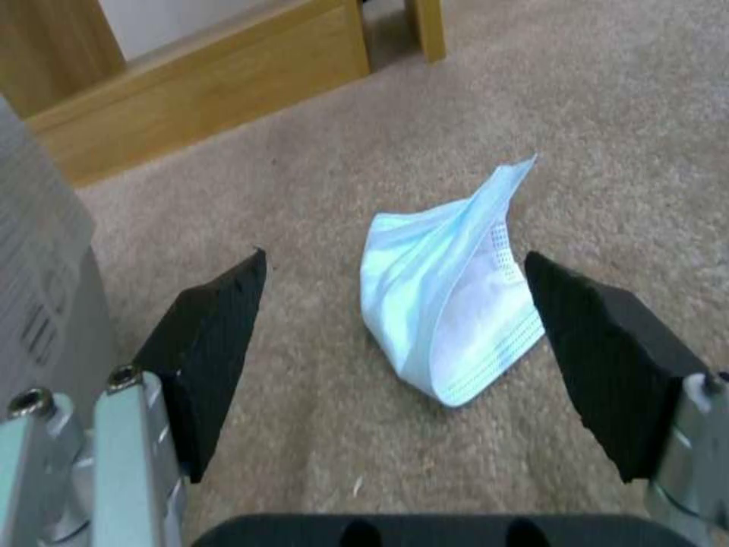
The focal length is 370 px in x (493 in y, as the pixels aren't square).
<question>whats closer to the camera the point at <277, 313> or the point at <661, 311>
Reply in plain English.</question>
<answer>the point at <661, 311></answer>
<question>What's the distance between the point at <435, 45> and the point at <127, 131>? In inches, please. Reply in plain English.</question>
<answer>Close to 18.5 in.</answer>
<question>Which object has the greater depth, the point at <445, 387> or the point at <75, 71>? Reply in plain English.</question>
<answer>the point at <75, 71></answer>
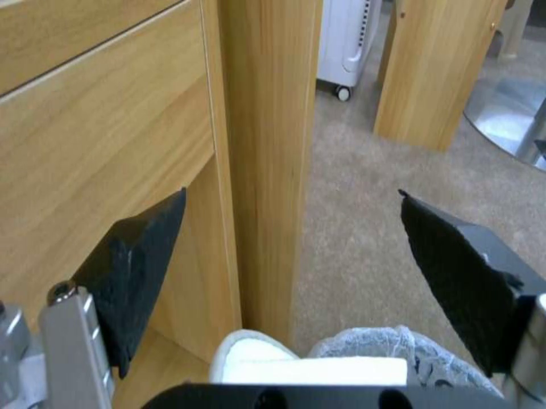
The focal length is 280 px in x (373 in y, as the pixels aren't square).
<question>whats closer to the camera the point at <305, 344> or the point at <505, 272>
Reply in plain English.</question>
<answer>the point at <505, 272></answer>
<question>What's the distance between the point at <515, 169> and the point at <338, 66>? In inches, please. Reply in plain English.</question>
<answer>Close to 27.2 in.</answer>
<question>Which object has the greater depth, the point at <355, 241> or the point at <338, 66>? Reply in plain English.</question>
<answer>the point at <338, 66></answer>
